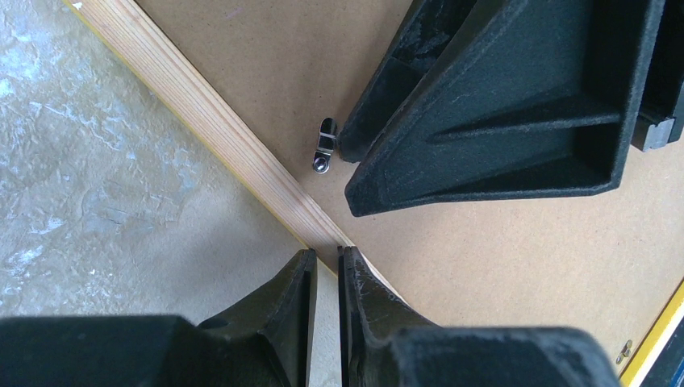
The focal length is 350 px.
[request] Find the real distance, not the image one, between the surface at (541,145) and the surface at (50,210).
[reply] The straight-line distance between the surface at (541,145) and the surface at (50,210) is 16.5 cm.
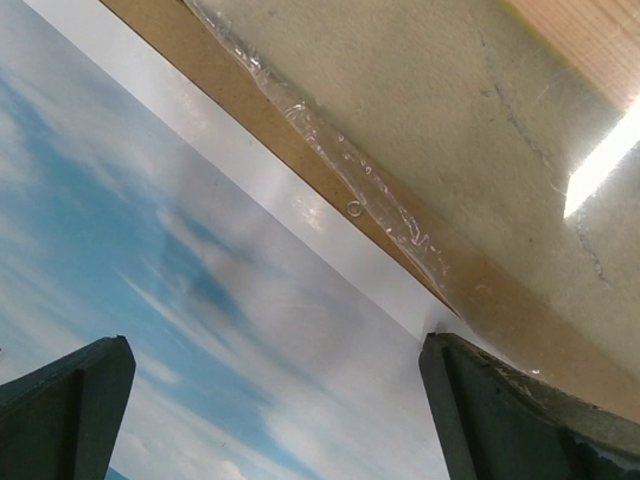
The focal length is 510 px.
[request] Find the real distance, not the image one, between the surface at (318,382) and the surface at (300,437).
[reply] The straight-line distance between the surface at (318,382) and the surface at (300,437) is 2.8 cm.
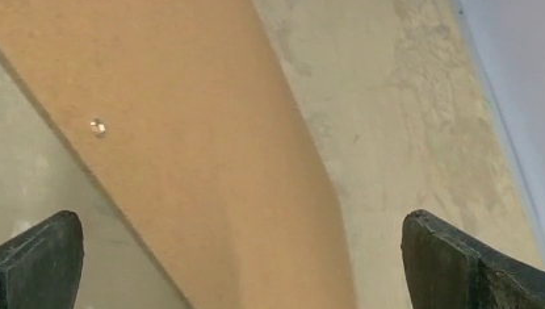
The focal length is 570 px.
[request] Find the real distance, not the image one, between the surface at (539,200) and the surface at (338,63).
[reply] The straight-line distance between the surface at (539,200) and the surface at (338,63) is 27.8 cm.
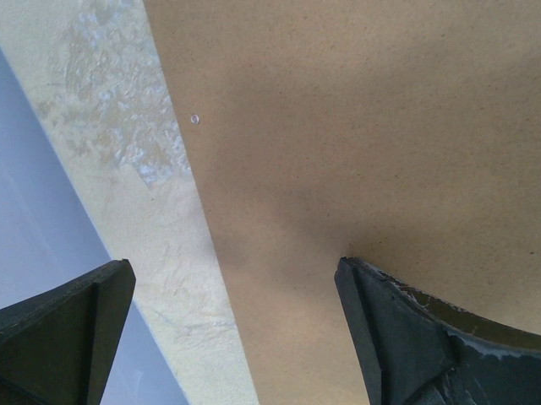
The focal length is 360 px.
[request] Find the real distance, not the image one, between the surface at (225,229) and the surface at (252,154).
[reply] The straight-line distance between the surface at (225,229) and the surface at (252,154) is 4.6 cm.
